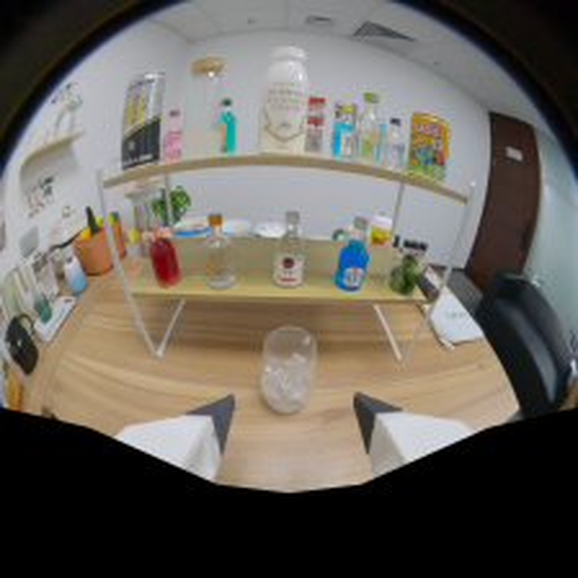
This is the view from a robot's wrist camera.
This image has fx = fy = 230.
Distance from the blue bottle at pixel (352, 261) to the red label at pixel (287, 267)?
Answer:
8.3cm
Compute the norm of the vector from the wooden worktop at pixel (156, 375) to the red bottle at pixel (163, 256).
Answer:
22.4cm
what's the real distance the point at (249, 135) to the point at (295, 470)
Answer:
209.9cm
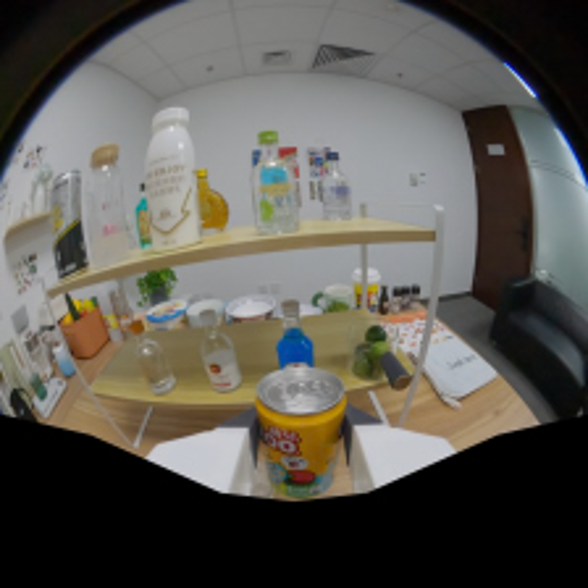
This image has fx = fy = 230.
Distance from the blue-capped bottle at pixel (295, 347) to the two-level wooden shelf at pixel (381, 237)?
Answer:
13.6cm
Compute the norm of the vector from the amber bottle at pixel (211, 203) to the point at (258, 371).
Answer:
22.9cm
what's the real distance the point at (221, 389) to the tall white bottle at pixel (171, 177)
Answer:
22.9cm
